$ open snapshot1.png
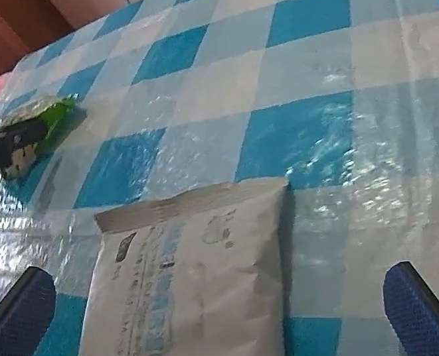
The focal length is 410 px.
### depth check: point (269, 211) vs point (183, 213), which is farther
point (183, 213)

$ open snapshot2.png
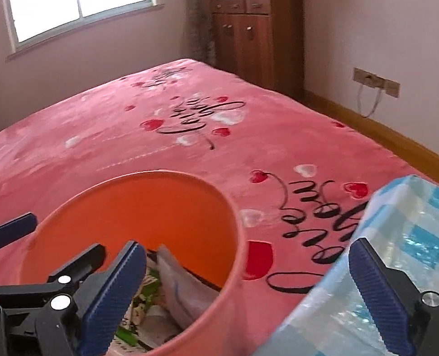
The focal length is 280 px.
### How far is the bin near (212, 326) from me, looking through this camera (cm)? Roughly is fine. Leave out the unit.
16

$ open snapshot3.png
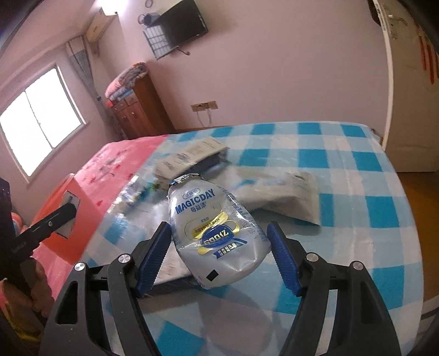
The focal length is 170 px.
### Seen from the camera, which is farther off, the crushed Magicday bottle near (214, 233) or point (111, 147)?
point (111, 147)

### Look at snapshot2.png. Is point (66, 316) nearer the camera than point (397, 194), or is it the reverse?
point (66, 316)

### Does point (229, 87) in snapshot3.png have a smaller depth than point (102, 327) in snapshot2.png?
Nope.

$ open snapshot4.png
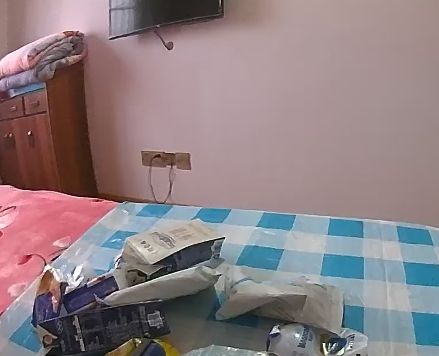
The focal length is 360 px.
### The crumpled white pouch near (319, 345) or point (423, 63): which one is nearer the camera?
crumpled white pouch near (319, 345)

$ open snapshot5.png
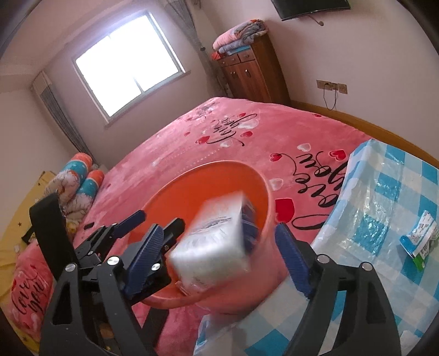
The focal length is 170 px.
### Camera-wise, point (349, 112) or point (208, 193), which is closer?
point (208, 193)

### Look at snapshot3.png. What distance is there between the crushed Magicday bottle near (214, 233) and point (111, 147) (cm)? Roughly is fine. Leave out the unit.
159

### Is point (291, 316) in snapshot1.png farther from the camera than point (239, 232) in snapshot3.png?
Yep.

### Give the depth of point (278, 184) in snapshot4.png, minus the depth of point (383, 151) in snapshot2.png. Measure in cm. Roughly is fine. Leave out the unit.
109

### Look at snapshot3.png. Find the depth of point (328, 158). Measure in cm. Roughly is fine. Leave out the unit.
26

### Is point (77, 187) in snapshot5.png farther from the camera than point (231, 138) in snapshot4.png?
Nope.

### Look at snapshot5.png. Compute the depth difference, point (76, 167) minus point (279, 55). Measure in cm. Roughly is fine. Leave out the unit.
-36

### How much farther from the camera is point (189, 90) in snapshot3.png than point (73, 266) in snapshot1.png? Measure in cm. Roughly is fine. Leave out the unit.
141

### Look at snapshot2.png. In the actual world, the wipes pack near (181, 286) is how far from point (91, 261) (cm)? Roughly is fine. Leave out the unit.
9

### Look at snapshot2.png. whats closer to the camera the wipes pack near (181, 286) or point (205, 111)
wipes pack near (181, 286)

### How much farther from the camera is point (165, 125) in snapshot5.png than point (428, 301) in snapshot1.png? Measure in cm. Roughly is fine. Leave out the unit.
233

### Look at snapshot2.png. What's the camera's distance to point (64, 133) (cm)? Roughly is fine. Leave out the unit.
103

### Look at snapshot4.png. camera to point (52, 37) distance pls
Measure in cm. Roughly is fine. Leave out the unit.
189

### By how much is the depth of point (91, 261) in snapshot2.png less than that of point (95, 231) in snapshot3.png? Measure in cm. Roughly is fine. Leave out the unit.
13

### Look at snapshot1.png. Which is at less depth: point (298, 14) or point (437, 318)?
point (437, 318)

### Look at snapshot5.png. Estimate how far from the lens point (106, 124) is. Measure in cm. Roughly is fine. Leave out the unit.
202

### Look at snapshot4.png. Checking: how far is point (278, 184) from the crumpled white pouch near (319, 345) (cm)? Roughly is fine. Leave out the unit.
143

